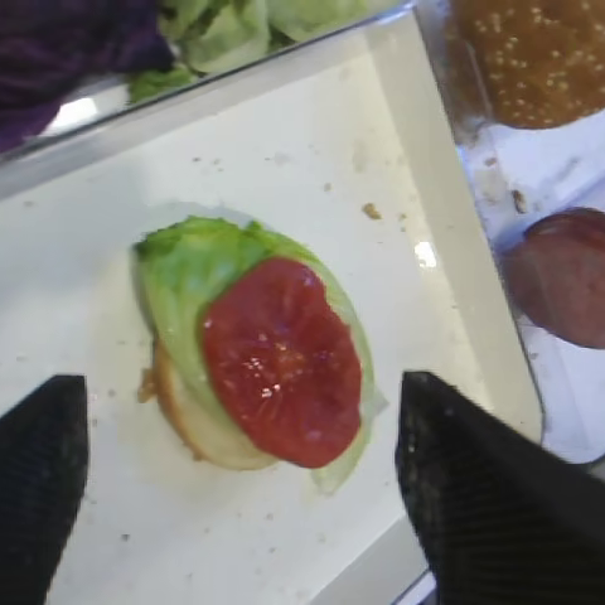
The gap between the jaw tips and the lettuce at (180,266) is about 0.105 m.
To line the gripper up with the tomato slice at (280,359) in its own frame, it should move 0.015 m to the right and 0.041 m down.
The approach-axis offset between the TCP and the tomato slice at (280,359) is 0.095 m.
